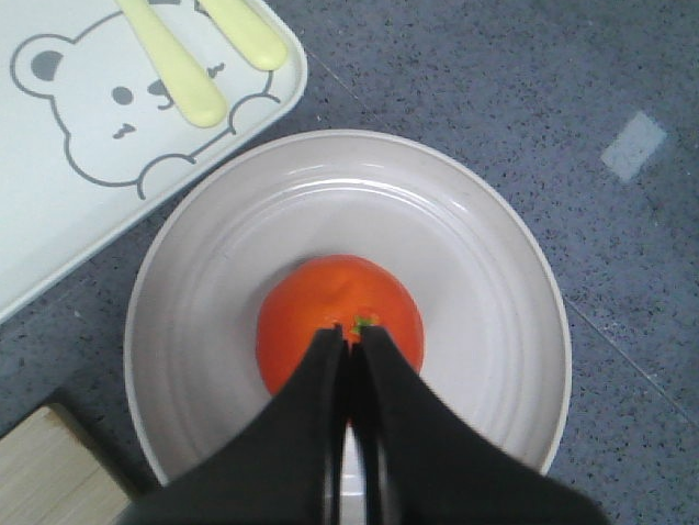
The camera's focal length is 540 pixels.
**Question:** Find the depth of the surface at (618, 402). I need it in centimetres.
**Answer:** 28.3 cm

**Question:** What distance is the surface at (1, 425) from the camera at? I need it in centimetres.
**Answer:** 23.0 cm

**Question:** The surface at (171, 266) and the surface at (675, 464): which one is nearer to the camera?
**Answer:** the surface at (171, 266)

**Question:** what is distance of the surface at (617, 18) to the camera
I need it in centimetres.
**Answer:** 34.2 cm

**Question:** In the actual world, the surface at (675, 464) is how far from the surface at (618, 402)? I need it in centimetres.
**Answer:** 4.1 cm

